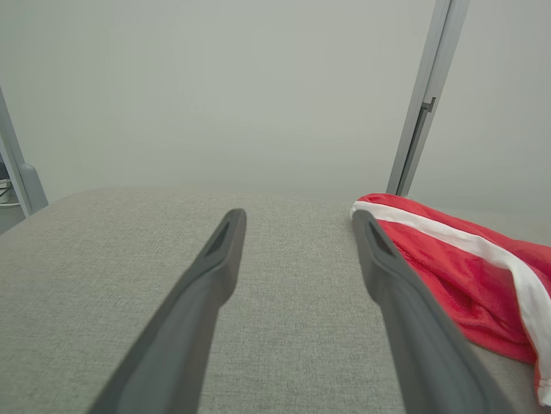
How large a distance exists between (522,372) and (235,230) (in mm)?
262

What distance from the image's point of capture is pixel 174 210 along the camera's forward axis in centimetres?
39.7

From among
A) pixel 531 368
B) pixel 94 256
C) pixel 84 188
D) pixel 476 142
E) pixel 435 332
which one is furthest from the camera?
pixel 84 188

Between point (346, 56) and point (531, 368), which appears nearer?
point (531, 368)

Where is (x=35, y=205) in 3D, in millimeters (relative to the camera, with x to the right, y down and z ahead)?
(-677, -4, 848)

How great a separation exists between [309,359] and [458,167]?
679 millimetres

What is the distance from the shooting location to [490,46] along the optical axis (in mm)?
530

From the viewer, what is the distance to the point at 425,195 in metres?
0.723

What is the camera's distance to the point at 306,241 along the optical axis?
336 millimetres

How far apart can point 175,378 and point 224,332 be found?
0.610 ft

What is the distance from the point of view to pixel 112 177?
79.2cm

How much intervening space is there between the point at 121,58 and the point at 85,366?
64.4 centimetres

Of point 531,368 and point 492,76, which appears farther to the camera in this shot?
point 492,76

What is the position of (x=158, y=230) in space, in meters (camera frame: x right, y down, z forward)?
(-0.139, 0.029, 0.352)

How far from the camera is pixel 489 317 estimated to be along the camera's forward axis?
0.219 m

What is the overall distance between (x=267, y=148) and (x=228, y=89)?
0.526 feet

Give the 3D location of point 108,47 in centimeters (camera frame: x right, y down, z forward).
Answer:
(-36.1, -34.6, 62.7)

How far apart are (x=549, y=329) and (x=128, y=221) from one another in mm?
433

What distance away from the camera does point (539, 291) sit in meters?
0.189

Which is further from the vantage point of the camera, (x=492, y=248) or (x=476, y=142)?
(x=476, y=142)

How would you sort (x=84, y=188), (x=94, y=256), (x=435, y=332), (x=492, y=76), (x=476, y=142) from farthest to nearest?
(x=84, y=188)
(x=476, y=142)
(x=492, y=76)
(x=94, y=256)
(x=435, y=332)

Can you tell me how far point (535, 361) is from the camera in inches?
7.83

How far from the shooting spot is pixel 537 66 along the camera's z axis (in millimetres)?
532
